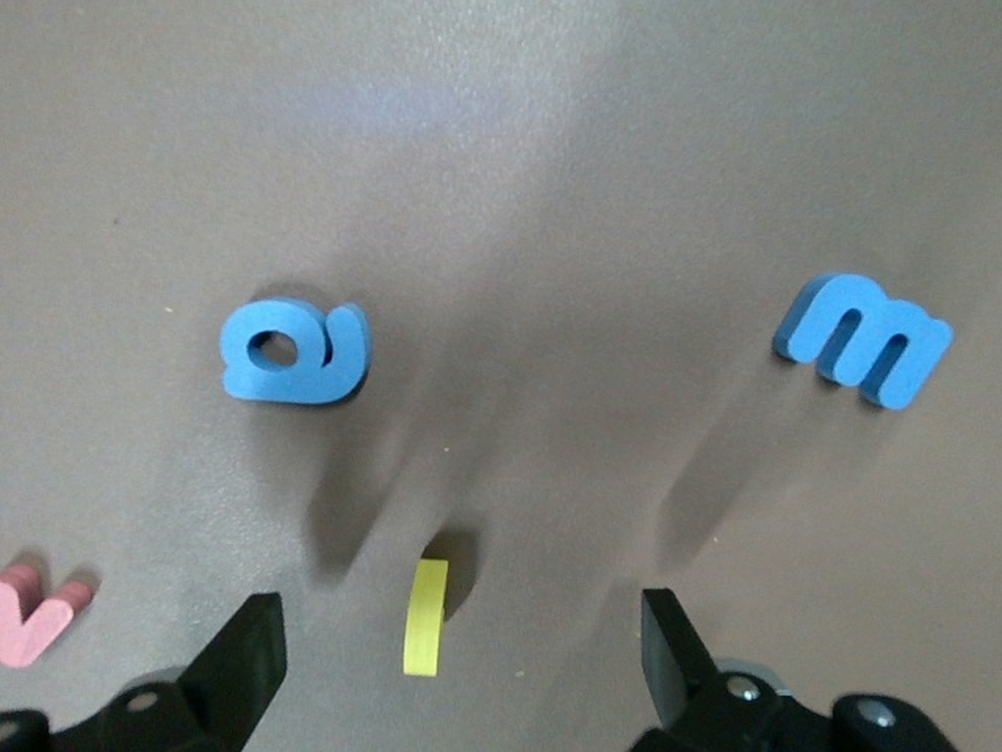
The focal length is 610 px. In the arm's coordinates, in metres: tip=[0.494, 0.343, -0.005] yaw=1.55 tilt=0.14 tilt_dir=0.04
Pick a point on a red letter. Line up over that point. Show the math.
Red letter: at (33, 614)
Going straight down, the gripper lands at: (464, 597)
Gap right in the image ≈ -0.109 m
Gap up in the image ≈ 0.003 m
Image right, in the arm's axes = (cos(yaw), sin(yaw)) = (cos(1.55), sin(1.55)) = (0.021, 1.000)
Image up, in the arm's axes = (-sin(yaw), cos(yaw)) = (-1.000, 0.021)
Move = gap right * image right + gap up * image up = -0.109 * (0.021, 1.000) + 0.003 * (-1.000, 0.021) = (-0.005, -0.109) m
Target = tip + move = (0.494, 0.343) + (-0.005, -0.109) = (0.489, 0.234) m
Length of the move = sqrt((-0.005)^2 + (-0.109)^2) = 0.109 m
Already lined up (within 0.02 m)? 0.109 >= 0.02, so no
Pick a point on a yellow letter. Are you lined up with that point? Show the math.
Yellow letter: at (425, 614)
Going straight down, the gripper lands at: (464, 597)
Gap right in the image ≈ -0.008 m
Gap up in the image ≈ 0.010 m (as if seen from straight overhead; perspective puts the point's pixel below the landing spot)
Image right, in the arm's axes = (cos(yaw), sin(yaw)) = (cos(1.55), sin(1.55)) = (0.021, 1.000)
Image up, in the arm's axes = (-sin(yaw), cos(yaw)) = (-1.000, 0.021)
Move = gap right * image right + gap up * image up = -0.008 * (0.021, 1.000) + 0.010 * (-1.000, 0.021) = (-0.010, -0.008) m
Target = tip + move = (0.494, 0.343) + (-0.010, -0.008) = (0.484, 0.335) m
Length of the move = sqrt((-0.010)^2 + (-0.008)^2) = 0.013 m
Lined up (within 0.02 m)? 0.013 < 0.02, so yes
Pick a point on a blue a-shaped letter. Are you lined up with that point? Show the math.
Blue a-shaped letter: at (293, 351)
Going straight down, the gripper lands at: (464, 597)
Gap right in the image ≈ -0.038 m
Gap up in the image ≈ 0.069 m
Image right, in the arm's axes = (cos(yaw), sin(yaw)) = (cos(1.55), sin(1.55)) = (0.021, 1.000)
Image up, in the arm's axes = (-sin(yaw), cos(yaw)) = (-1.000, 0.021)
Move = gap right * image right + gap up * image up = -0.038 * (0.021, 1.000) + 0.069 * (-1.000, 0.021) = (-0.070, -0.037) m
Target = tip + move = (0.494, 0.343) + (-0.070, -0.037) = (0.424, 0.306) m
Length of the move = sqrt((-0.070)^2 + (-0.037)^2) = 0.079 m
Lined up (within 0.02 m)? 0.079 >= 0.02, so no
